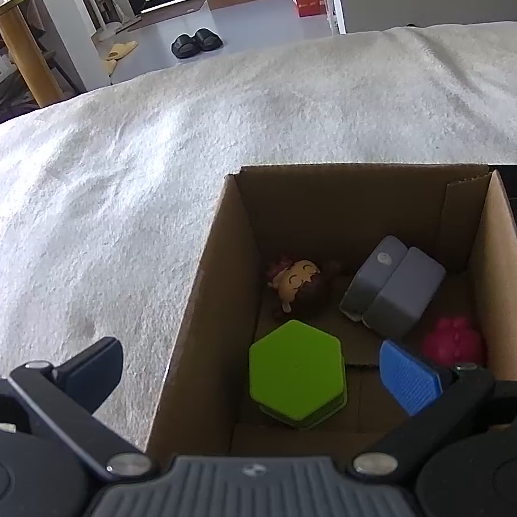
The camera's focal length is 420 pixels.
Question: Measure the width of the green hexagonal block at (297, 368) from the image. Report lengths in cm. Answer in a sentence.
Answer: Side to side, the width of the green hexagonal block at (297, 368) is about 4.5 cm.

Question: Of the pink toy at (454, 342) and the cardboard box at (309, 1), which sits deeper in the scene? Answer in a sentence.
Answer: Given the pink toy at (454, 342) and the cardboard box at (309, 1), the farther one from the lens is the cardboard box.

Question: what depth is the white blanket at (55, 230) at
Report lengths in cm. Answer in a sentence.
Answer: The white blanket at (55, 230) sits 42.0 cm from the camera.

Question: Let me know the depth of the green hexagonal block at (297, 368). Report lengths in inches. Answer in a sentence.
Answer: The estimated depth of the green hexagonal block at (297, 368) from the camera is 7.5 in.

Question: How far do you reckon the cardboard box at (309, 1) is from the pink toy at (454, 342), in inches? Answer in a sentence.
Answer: The cardboard box at (309, 1) and the pink toy at (454, 342) sit about 81.1 in from each other.

